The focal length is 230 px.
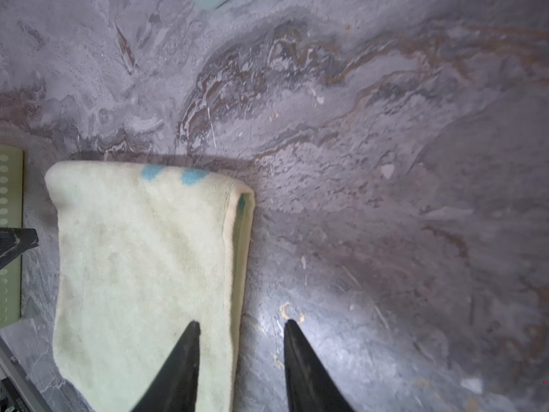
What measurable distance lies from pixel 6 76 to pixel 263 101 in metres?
0.513

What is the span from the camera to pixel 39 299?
289 millimetres

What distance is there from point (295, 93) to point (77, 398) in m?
0.383

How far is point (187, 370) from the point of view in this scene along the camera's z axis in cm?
6.9

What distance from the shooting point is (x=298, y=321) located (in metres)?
0.133

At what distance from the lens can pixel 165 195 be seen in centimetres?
14.9

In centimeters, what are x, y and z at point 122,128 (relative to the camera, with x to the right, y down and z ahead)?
(-14.0, -6.7, 19.3)

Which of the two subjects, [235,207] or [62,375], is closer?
[235,207]

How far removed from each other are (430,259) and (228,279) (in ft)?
0.319

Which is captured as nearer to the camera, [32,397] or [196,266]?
[196,266]

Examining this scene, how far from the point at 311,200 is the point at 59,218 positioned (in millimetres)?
283

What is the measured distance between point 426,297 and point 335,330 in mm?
44

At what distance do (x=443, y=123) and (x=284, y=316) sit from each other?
115mm

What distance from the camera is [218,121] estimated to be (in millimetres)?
149

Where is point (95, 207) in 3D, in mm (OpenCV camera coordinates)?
(-170, 1, 196)

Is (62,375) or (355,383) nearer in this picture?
(355,383)

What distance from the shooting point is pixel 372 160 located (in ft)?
0.378

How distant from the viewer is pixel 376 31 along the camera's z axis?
0.112 metres

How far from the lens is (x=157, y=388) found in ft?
0.195

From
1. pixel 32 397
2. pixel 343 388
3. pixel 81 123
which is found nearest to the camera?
pixel 343 388

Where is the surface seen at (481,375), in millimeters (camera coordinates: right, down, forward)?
(79, 61, 104)

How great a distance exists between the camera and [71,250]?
224 mm

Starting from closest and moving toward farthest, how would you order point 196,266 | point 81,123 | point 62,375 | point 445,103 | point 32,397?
point 445,103
point 196,266
point 81,123
point 62,375
point 32,397
